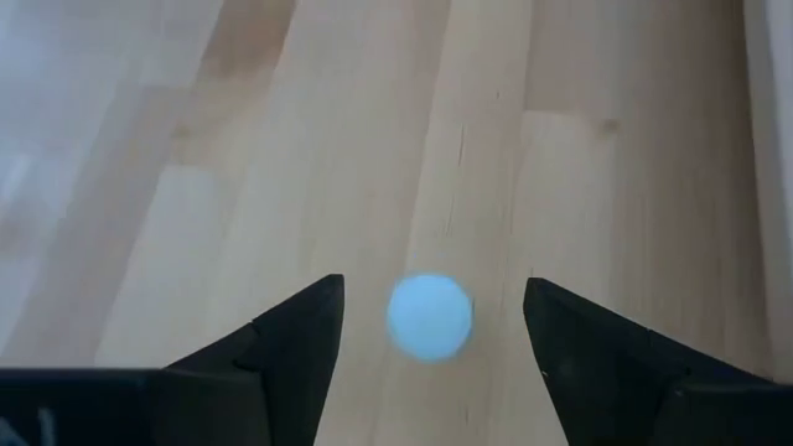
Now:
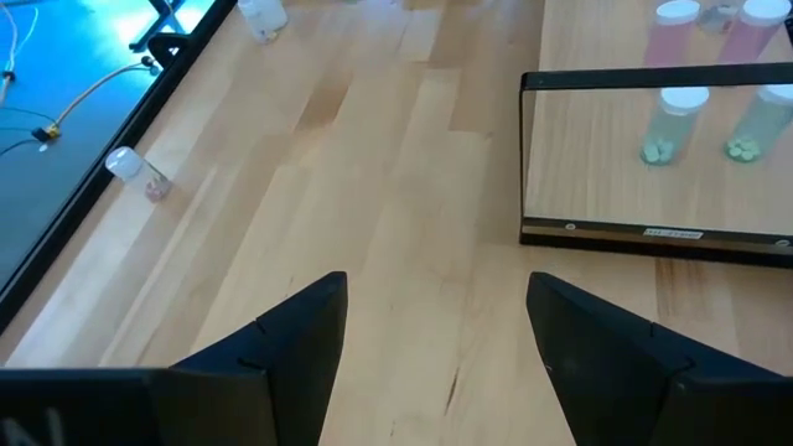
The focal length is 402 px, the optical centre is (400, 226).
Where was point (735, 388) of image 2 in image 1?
on the gripper
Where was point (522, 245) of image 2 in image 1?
hidden
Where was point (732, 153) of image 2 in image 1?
out of view
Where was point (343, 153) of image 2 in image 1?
[305, 140]
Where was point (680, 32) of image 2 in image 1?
out of view
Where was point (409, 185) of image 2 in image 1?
[455, 230]
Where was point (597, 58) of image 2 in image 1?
out of view
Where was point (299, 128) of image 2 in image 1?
[205, 74]
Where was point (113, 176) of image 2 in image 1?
out of view
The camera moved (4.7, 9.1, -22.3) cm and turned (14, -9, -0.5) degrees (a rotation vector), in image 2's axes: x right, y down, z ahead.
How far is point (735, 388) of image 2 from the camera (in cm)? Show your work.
Same point in image 1: it moves with the camera, so can't triangulate
Depth ≈ 4.7 cm
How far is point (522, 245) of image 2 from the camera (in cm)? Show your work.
Same point in image 1: hidden, so can't triangulate
Depth ≈ 34.5 cm
